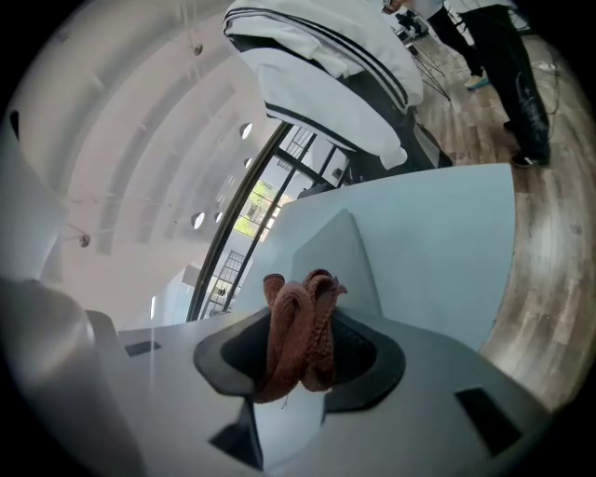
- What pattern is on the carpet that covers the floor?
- The floor is not carpeted; it has a wood-plank appearance.
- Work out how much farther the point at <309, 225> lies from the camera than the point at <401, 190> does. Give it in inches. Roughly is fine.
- Something like 7 in.
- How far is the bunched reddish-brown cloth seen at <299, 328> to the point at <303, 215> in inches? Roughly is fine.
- About 13 in.
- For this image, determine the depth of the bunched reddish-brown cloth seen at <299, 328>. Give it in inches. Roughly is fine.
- About 3 in from the camera.
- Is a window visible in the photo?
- Yes, it is.
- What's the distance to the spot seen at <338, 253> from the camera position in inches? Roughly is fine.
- About 7 in from the camera.
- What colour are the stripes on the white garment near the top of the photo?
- Black
